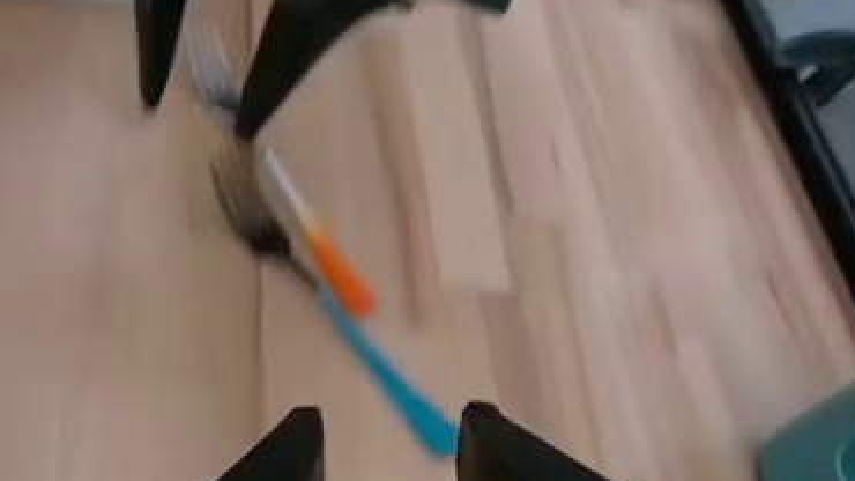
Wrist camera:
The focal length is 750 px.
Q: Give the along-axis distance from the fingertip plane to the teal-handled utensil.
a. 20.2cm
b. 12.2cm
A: a
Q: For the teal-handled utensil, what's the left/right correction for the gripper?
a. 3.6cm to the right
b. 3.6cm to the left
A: a
